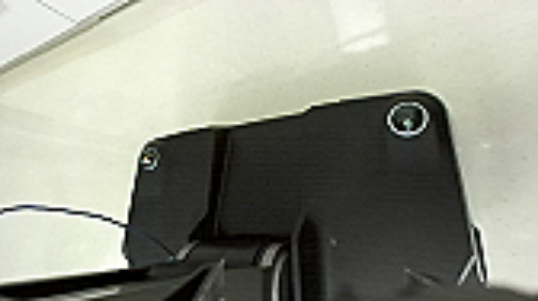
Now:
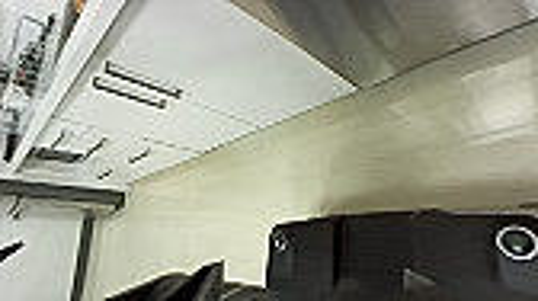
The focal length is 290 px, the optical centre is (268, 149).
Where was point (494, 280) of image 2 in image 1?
[383, 162]
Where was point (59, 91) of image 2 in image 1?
out of view
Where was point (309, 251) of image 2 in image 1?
[184, 166]
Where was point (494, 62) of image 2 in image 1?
out of view
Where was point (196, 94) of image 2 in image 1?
out of view
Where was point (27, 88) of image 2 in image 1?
out of view
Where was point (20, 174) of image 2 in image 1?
out of view
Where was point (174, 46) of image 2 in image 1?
out of view
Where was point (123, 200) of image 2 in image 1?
out of view
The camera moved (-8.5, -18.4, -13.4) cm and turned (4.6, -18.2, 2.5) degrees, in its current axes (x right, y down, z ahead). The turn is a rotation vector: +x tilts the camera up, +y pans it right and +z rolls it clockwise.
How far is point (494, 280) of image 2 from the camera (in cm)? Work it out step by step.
Same point in image 1: (383, 162)
Lens distortion: small
Without the rotation = (383, 162) rotated by (-4.6, 18.2, -2.5) degrees = (513, 182)
Shift in y = 182 - 280 = -98 px
Pixels from centre = 182 - 149 = 33 px
Depth = (focal length × move down - pixels from centre × move ahead) / shift = (290 × (-18.4) - 33 × (-13.4)) / (-98) = (-5336 - (-442.2)) / (-98) = -4893.8 / (-98) = 49.9 cm
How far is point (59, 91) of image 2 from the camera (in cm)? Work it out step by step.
Same point in image 1: out of view, so can't triangulate
Depth ≈ 91.2 cm
